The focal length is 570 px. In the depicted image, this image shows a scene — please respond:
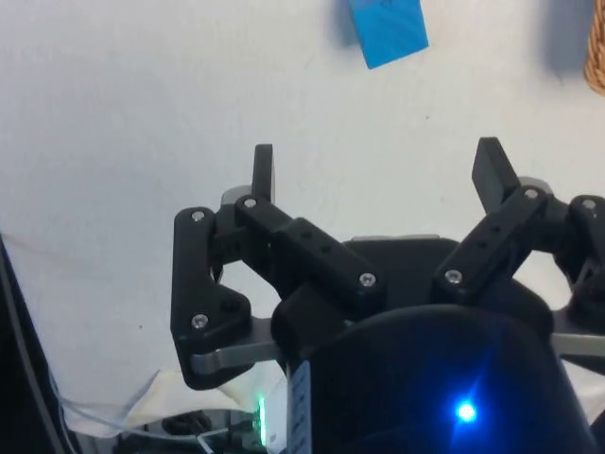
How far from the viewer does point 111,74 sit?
494 mm

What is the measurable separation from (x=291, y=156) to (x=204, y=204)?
0.347ft

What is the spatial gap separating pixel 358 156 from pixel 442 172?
91 mm

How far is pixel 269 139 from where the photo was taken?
1.793 feet

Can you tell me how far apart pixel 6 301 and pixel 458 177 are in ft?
1.662

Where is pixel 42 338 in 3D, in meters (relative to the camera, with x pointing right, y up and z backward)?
(-0.320, -0.123, -0.708)

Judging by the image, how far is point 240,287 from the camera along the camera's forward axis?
0.672m

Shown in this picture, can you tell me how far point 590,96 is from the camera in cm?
54.0

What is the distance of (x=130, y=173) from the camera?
561mm

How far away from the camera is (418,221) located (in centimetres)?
62.5

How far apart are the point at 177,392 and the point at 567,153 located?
573 mm

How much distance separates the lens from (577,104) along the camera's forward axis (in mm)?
544

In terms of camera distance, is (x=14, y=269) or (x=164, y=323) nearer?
(x=14, y=269)

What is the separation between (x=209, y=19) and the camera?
0.469 meters

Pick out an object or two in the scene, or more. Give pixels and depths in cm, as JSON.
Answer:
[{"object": "blue cube", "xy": [389, 32], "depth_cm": 43.2}]

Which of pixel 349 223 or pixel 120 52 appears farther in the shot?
pixel 349 223

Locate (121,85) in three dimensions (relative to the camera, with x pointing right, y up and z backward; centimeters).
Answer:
(-15.9, 13.1, -50.2)
